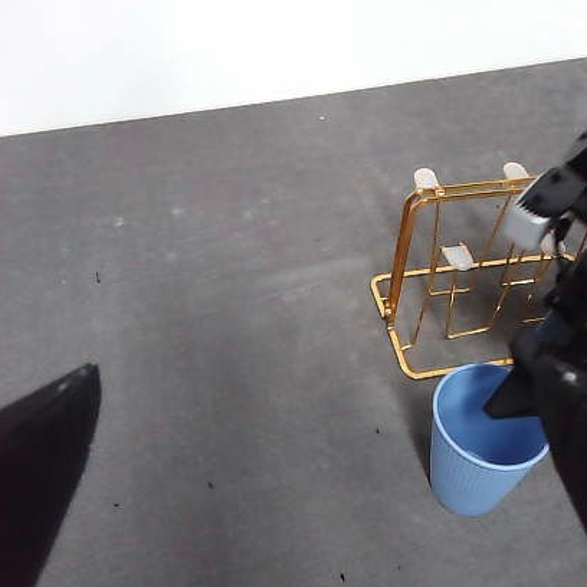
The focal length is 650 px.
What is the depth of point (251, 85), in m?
0.874
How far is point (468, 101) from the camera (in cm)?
92.0
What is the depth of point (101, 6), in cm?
74.7
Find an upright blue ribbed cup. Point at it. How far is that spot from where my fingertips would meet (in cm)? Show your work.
Where the fingertips would meet: pixel (318, 381), depth: about 13.3 cm
Upright blue ribbed cup: pixel (485, 443), depth: about 52.7 cm
Forward = object depth - fingertip depth = 52.7 - 13.3 = 39.4 cm
Right of the fingertips: about 13.4 cm
Down from the fingertips: about 13.0 cm
Distance = sqrt(forward^2 + right^2 + down^2) = sqrt(39.4^2 + 13.4^2 + 13.0^2) = 43.6 cm
